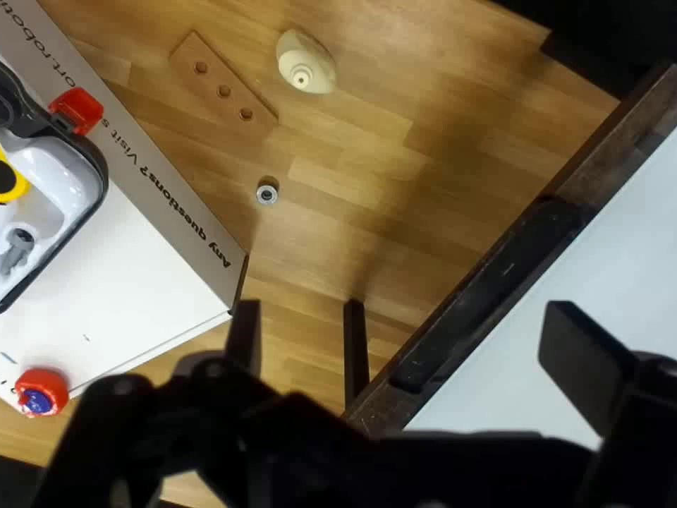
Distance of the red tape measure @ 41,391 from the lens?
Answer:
Estimated at 21.8 in.
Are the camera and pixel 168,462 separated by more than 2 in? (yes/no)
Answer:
Yes
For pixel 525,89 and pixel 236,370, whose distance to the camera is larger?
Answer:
Pixel 525,89 is the farther one.
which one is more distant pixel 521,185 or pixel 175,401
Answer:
Farther: pixel 521,185
